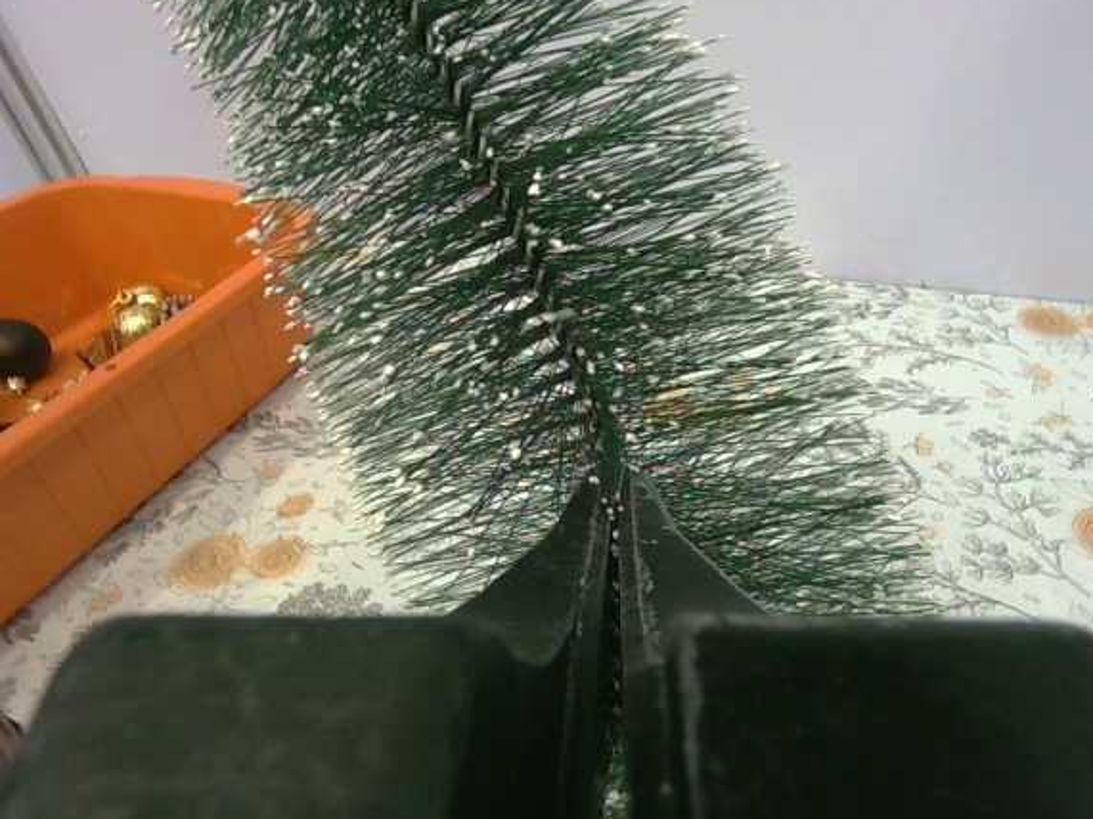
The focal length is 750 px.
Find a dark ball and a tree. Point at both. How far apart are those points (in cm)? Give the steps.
Dark ball: at (23, 343), depth ≈ 53.4 cm
Tree: at (546, 280), depth ≈ 14.4 cm
Gap across the image ≈ 41.6 cm
Depth gap = 53.4 − 14.4 = 39.0 cm
Straight-line distance = √(gap across the image² + depth gap²) = √(41.6² + 39.0²) = 57.0 cm
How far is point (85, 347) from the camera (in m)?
0.58
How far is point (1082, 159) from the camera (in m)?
0.49
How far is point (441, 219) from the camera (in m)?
0.14
